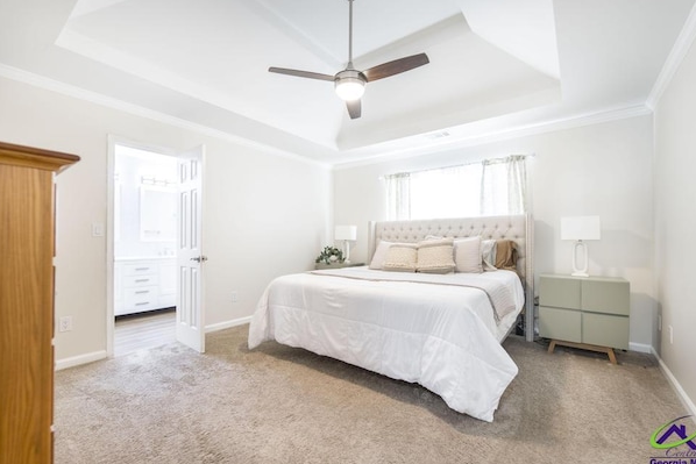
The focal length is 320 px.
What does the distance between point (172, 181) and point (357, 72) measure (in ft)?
15.2

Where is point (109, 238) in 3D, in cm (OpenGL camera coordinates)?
(-227, -7, -309)

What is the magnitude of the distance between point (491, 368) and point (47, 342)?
6.71ft

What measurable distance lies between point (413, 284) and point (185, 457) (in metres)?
1.89

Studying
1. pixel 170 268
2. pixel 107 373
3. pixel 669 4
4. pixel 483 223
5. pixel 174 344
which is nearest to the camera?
pixel 669 4

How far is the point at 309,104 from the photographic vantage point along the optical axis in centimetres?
409

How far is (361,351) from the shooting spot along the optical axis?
2461 millimetres

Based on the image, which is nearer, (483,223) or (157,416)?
(157,416)

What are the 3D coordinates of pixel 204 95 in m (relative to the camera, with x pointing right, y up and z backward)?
(-1.42, 1.34, -3.22)

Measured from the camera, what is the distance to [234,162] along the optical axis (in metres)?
4.19

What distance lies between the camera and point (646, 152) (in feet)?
10.6

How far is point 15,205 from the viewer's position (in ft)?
2.57

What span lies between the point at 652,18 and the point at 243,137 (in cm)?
393

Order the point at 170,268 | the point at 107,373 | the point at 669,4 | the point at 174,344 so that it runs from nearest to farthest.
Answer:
the point at 669,4, the point at 107,373, the point at 174,344, the point at 170,268

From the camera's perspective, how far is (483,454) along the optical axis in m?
1.66

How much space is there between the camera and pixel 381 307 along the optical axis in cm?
238

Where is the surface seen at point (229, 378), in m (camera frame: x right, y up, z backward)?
(-0.93, -1.16, -2.55)

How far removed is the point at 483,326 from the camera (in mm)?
2014

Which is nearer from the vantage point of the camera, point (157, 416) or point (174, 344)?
point (157, 416)

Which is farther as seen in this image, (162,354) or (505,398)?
(162,354)

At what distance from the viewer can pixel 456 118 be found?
3.84 metres

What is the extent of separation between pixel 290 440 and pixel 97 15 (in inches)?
127

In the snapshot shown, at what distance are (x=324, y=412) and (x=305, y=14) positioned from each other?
314 centimetres
